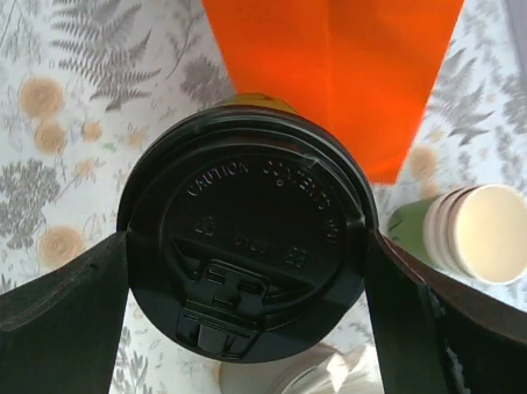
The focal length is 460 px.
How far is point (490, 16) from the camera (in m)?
0.60
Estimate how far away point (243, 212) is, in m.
0.14
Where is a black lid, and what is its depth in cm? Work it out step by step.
Location: (249, 217)
Opposite edges: (120, 206), (363, 260)
Size in the image = √((363 − 120)² + (260 − 206)²) = 249 px
True size ≈ 7.8 cm
Distance from the camera = focal length × true size / size in the image = 460 × 7.8 / 249 = 14.4 cm
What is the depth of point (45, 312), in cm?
8.4
